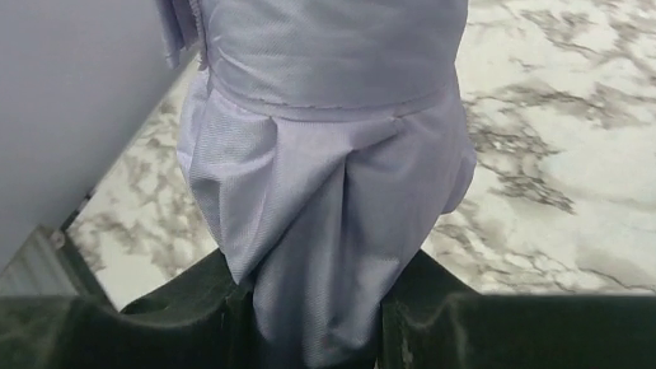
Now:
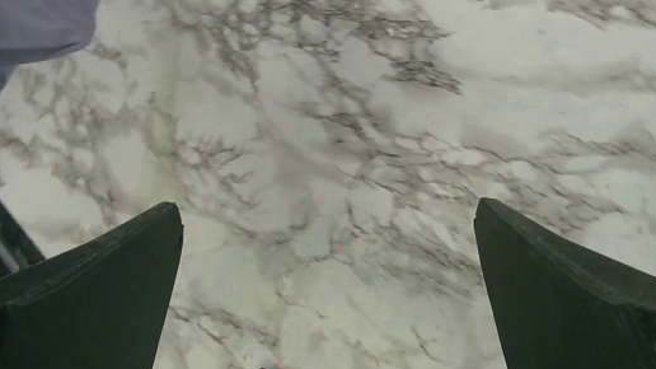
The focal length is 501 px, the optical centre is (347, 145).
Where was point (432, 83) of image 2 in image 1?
[543, 200]
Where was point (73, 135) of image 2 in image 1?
[174, 225]
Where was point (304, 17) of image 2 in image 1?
hidden
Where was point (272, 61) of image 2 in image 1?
hidden
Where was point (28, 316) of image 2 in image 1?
on the gripper
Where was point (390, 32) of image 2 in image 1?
[497, 146]
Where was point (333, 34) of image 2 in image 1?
hidden
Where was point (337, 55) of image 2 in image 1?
hidden
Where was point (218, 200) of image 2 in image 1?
hidden
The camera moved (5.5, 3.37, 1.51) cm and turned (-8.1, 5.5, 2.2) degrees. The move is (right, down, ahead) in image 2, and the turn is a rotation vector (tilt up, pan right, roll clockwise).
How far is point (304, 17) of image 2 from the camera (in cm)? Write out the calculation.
Same point in image 1: hidden, so can't triangulate
Depth by eye ≈ 50.7 cm
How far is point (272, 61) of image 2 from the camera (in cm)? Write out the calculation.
Same point in image 1: hidden, so can't triangulate
Depth by eye ≈ 50.6 cm
